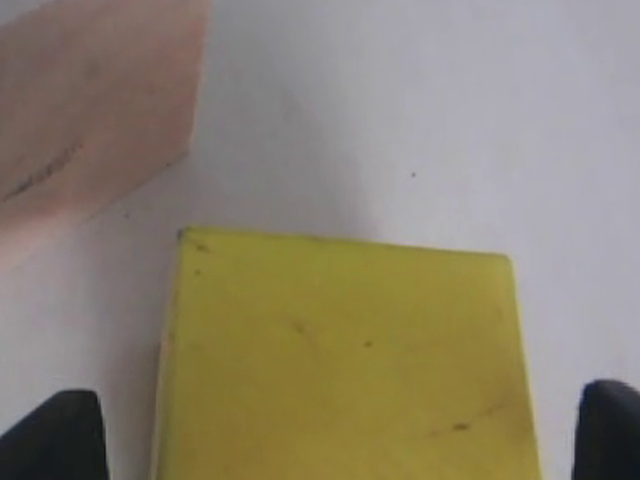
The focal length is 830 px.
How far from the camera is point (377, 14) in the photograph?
0.251m

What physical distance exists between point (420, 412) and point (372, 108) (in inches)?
4.88

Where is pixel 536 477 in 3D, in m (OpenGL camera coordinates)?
(0.033, -0.036, -0.128)

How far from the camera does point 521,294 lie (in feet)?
0.717

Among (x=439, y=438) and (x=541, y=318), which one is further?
(x=541, y=318)

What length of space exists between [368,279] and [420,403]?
0.071 ft

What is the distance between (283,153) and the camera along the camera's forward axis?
0.221 metres

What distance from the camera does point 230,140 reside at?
0.220 meters

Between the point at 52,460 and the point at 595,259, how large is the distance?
170mm

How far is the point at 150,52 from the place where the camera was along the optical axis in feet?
0.526

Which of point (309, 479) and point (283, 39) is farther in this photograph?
point (283, 39)

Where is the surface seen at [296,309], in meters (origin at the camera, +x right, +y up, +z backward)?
(-0.004, -0.011, -0.132)

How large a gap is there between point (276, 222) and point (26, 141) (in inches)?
2.87

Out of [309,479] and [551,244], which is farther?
[551,244]

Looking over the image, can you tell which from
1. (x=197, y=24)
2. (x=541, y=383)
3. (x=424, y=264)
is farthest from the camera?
(x=541, y=383)

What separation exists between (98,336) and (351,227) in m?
0.069

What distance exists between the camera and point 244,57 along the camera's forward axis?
23.3 centimetres

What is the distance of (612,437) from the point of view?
0.105 metres

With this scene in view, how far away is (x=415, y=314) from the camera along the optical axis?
0.136m

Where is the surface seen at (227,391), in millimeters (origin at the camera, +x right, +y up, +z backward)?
(-14, -23, -124)

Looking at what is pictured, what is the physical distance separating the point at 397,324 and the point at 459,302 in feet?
0.039

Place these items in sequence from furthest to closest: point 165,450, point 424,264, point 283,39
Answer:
point 283,39, point 424,264, point 165,450

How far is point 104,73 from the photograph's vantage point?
155mm
